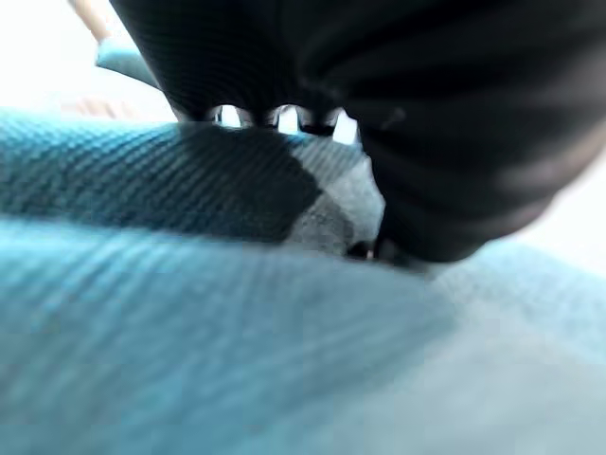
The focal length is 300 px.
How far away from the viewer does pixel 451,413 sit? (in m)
0.057 meters.
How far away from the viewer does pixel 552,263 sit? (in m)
0.095 meters.
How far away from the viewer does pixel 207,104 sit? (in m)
0.093 meters.
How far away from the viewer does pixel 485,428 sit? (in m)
0.056 meters.
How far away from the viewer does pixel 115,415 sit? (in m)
0.044 meters.
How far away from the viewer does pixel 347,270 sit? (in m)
0.074 meters.
